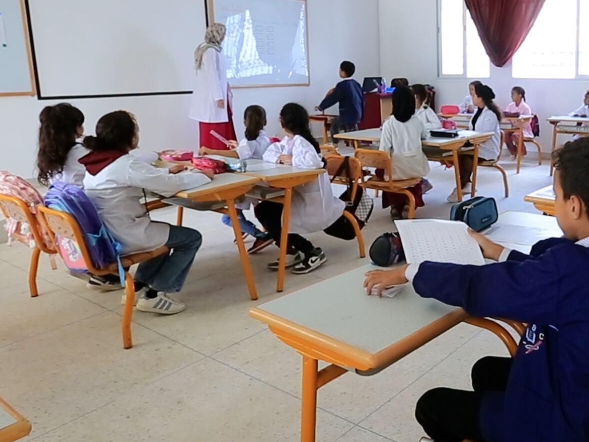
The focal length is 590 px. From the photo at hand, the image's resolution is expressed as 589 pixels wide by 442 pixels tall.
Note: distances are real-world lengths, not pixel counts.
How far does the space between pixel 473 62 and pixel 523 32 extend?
3.09ft

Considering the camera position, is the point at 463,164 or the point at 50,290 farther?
the point at 463,164

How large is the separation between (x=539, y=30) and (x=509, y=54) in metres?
0.52

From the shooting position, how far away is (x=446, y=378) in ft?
8.02

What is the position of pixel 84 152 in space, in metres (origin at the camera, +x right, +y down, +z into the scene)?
(-1.17, -0.39, 3.50)

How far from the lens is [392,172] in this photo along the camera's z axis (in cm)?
438

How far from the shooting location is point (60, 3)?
229 inches

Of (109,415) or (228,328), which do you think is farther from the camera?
(228,328)

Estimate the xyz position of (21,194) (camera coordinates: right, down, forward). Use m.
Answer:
(-1.36, -0.14, 3.19)

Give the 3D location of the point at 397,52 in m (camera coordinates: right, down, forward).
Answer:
(1.65, -2.70, 9.21)

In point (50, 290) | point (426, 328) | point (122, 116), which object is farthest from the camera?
point (50, 290)

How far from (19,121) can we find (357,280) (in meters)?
5.05

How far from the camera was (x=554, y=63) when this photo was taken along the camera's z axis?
770cm

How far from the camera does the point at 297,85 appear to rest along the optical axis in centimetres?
819

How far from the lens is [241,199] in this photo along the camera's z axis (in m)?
3.82

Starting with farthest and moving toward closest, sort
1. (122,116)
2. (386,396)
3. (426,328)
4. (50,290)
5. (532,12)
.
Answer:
(532,12), (50,290), (122,116), (386,396), (426,328)

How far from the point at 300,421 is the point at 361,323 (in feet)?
3.25

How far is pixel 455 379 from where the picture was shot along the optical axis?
7.97 feet

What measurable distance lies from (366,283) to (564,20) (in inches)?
295

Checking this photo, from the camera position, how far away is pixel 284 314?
1.42 metres

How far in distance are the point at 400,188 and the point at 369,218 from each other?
74 cm

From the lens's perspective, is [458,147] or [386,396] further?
[458,147]

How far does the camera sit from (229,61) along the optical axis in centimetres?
732
